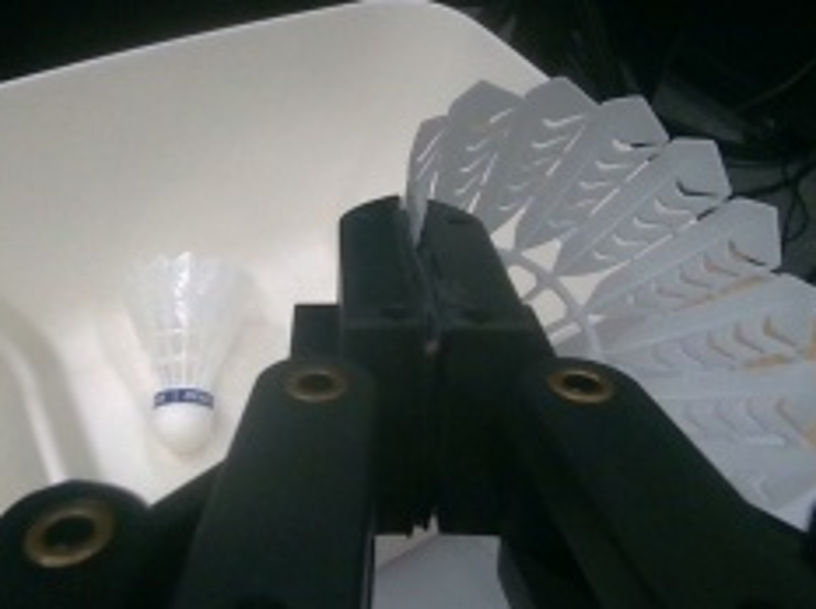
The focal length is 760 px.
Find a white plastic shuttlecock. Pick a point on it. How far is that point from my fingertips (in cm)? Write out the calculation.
Where the fingertips would meet: pixel (387, 267), depth ≈ 11.2 cm
White plastic shuttlecock: pixel (187, 288), depth ≈ 33.6 cm
Forward = object depth - fingertip depth = 33.6 - 11.2 = 22.4 cm
Right of the fingertips ≈ -7.1 cm
Down from the fingertips ≈ 2.3 cm
Distance = sqrt(forward^2 + right^2 + down^2) = sqrt(22.4^2 + (-7.1)^2 + 2.3^2) = 23.6 cm
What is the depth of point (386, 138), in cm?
39.1
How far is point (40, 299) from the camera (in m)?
0.353
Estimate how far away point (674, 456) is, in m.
0.061
